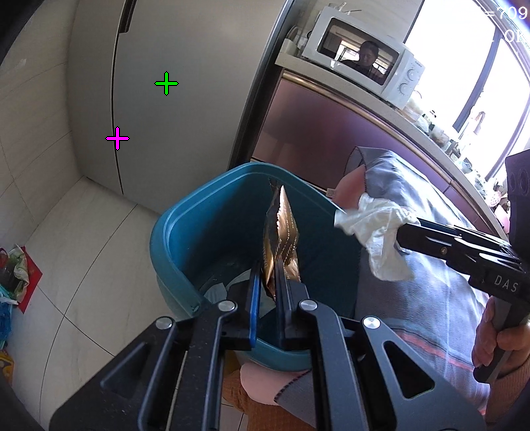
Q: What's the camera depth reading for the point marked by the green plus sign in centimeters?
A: 44.5
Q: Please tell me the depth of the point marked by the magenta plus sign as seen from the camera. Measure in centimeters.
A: 60.3
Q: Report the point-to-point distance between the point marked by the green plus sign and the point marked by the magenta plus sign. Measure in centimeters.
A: 34.6
